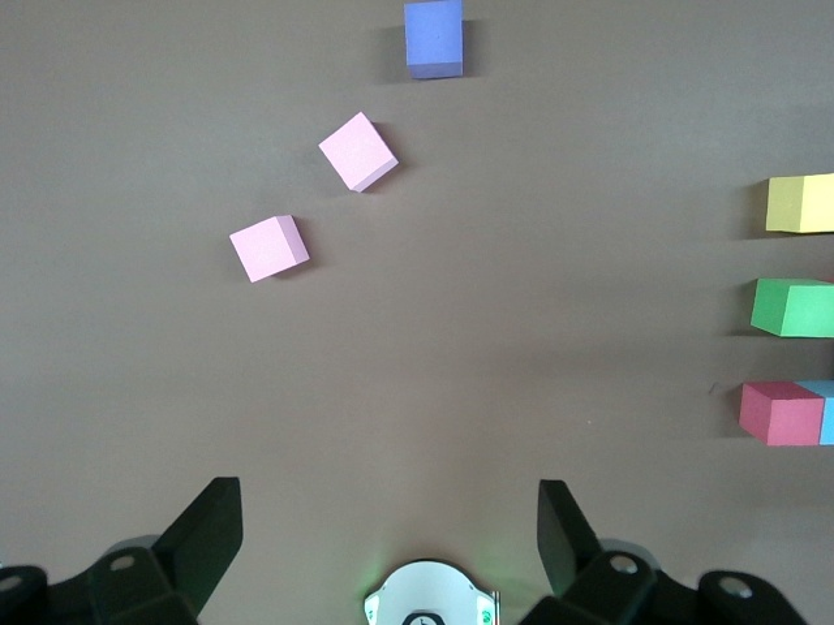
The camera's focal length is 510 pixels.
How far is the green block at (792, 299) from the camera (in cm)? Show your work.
Real size ≈ 6.6 cm
Endpoints: (792, 279), (792, 336)
Size in the image = 336 - 279 = 57 px
Depth = focal length * real size / size in the image = 510 * 6.6 / 57 = 59.1 cm
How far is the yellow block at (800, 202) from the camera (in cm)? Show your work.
Real size ≈ 6.0 cm
Endpoints: (800, 176), (800, 232)
Size in the image = 232 - 176 = 56 px
Depth = focal length * real size / size in the image = 510 * 6.0 / 56 = 54.6 cm
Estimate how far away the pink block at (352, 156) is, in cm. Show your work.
Real size ≈ 5.9 cm
Endpoints: (336, 169), (379, 137)
Size in the image = sqrt((379 - 336)^2 + (169 - 137)^2) = 54 px
Depth = focal length * real size / size in the image = 510 * 5.9 / 54 = 55.7 cm
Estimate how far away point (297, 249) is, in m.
0.609
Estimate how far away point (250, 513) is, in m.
0.729
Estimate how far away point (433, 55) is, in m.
0.531
